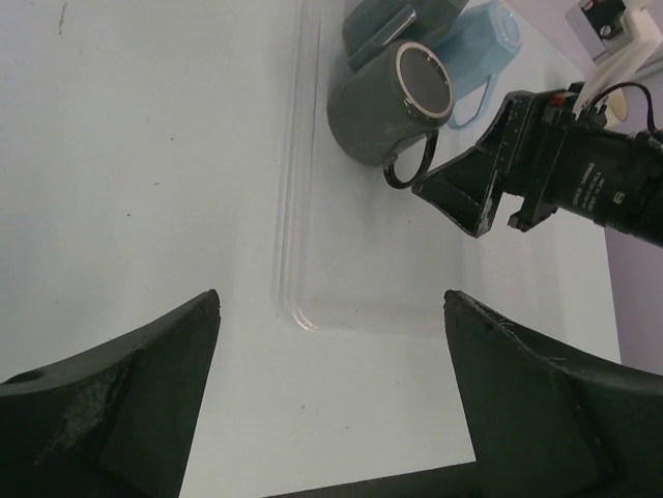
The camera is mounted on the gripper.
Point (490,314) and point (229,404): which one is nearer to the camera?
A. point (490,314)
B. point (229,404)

A

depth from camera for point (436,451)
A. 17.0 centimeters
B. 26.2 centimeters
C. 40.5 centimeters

C

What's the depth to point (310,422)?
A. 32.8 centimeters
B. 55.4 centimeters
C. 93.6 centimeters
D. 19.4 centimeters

A

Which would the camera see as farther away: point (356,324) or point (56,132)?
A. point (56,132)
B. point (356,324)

B

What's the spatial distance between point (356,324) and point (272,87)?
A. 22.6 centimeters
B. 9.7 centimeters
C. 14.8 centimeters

A

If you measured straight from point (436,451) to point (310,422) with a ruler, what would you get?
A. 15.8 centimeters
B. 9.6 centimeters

A

